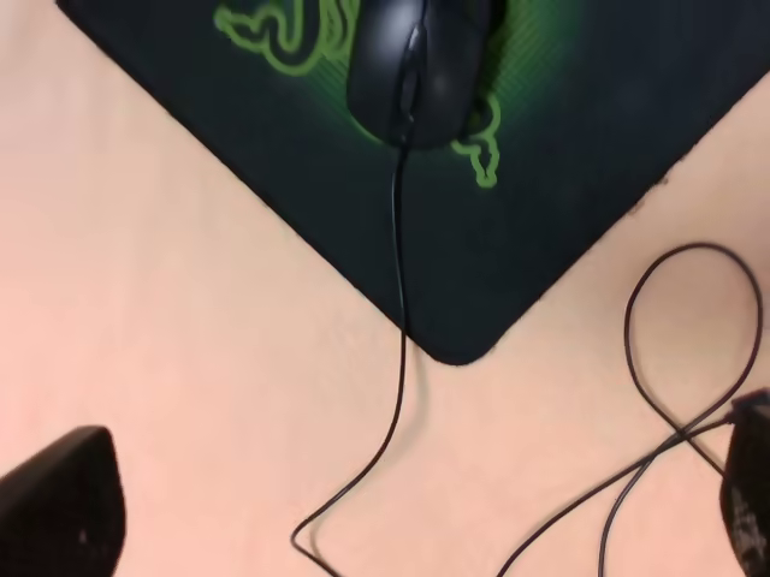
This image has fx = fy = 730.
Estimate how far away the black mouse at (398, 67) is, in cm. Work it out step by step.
True size ≈ 5.7 cm
Opposite edges: (350, 61), (478, 77)
Size in the image = √((478 − 350)² + (77 − 61)²) = 129 px
Depth = focal length × true size ÷ size in the image = 730 × 5.7 ÷ 129 = 32.3 cm
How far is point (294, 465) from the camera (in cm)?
38.2
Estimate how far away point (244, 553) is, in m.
0.390
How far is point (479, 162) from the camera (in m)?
0.353
